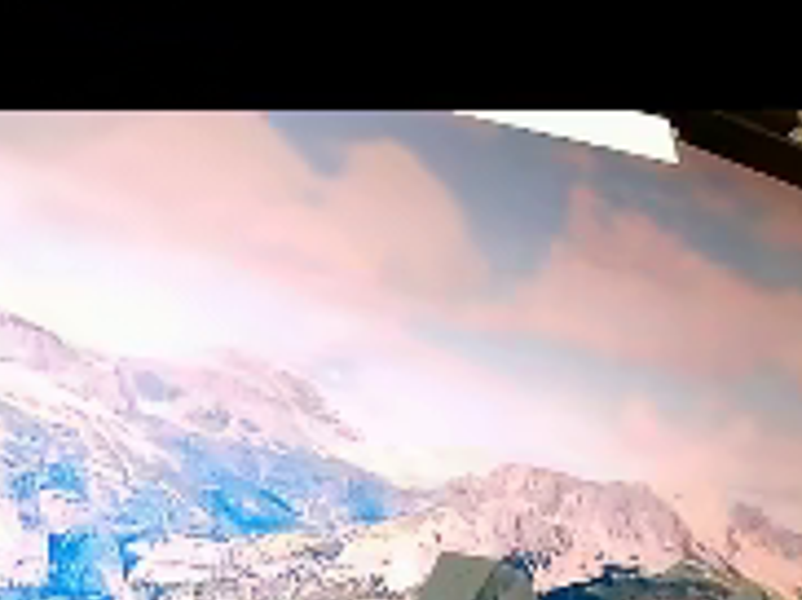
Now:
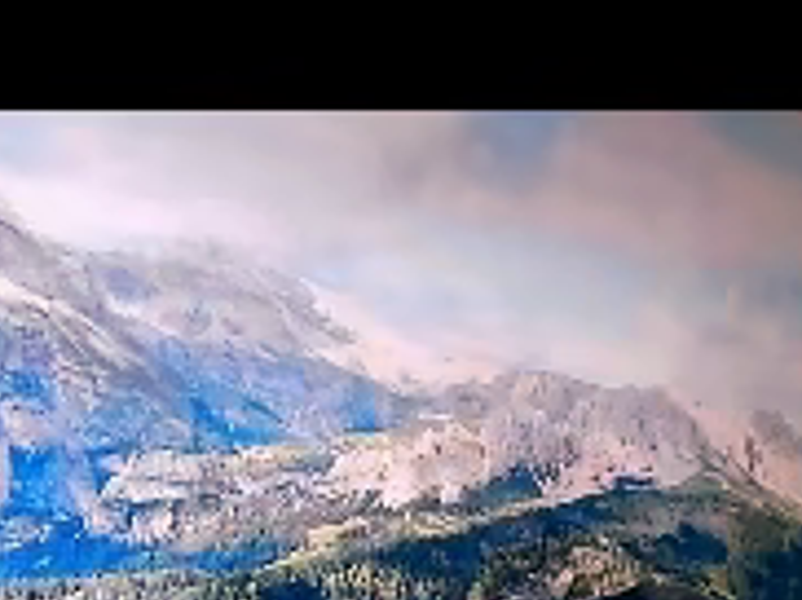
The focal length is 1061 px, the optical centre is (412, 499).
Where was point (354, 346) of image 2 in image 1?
[360, 443]
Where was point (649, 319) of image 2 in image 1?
[632, 420]
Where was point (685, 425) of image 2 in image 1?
[668, 518]
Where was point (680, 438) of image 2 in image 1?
[664, 530]
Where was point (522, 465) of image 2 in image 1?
[515, 553]
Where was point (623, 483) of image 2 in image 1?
[610, 571]
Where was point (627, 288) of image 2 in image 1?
[611, 392]
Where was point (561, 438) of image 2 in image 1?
[552, 529]
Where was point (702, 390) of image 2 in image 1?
[683, 485]
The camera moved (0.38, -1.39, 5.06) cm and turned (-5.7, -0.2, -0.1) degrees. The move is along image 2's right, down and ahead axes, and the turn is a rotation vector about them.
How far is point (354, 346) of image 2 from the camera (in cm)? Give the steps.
In image 1: (360, 443)
Lens distortion: small
Without the rotation = (360, 443) rotated by (5.7, 0.2, 0.1) degrees = (363, 336)
Parallax in y = 336 - 346 = -10 px
Pixels from centre = 336 - 499 = -163 px
Depth = (focal length × move down - pixels from centre × move ahead) / parallax = (1061 × (-1.39) - (-163) × 5.06) / (-10) = (-1474.79 - (-824.78)) / (-10) = -650.01 / (-10) = 65.0 cm
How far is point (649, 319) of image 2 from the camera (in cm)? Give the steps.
In image 1: (632, 420)
Lens distortion: small
Without the rotation = (632, 420) rotated by (5.7, 0.2, 0.1) degrees = (639, 313)
Parallax in x = 639 - 649 = -10 px
Pixels from centre = 639 - 412 = 227 px
Depth = (focal length × move right - pixels from centre × move ahead) / parallax = (1061 × 0.38 - 227 × 5.06) / (-10) = (403.18 - 1148.62) / (-10) = -745.44 / (-10) = 74.5 cm
